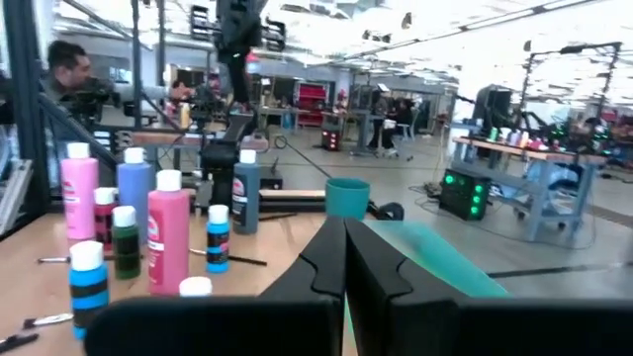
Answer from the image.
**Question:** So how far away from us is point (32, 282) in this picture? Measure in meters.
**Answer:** 0.424 meters

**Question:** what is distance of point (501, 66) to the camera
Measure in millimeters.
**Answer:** 4985 millimeters

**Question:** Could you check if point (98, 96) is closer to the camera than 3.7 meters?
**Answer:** yes

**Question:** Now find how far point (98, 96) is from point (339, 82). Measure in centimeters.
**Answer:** 433.1 centimeters

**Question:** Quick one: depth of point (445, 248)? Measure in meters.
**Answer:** 0.527 meters

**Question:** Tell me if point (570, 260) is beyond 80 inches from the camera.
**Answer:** yes

